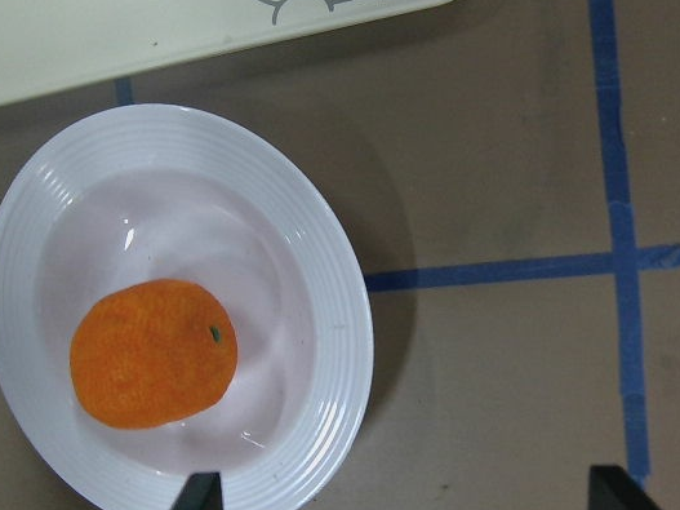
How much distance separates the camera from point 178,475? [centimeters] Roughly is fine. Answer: I'd estimate 33 centimeters.
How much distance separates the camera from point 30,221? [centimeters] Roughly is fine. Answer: I'd estimate 32 centimeters.
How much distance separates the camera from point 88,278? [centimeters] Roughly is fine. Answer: I'd estimate 34 centimeters.
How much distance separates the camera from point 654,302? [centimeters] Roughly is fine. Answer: I'd estimate 26 centimeters.
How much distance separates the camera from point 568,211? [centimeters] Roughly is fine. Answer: I'd estimate 27 centimeters.
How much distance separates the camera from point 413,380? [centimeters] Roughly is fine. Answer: I'd estimate 30 centimeters.
